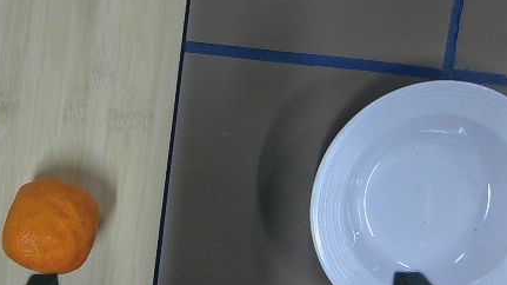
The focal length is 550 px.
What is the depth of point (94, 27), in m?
0.461
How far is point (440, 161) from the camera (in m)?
0.495
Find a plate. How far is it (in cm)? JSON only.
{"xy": [428, 205], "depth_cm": 50.0}
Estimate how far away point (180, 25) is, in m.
0.465
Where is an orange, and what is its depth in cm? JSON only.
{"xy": [51, 226], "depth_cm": 41.4}
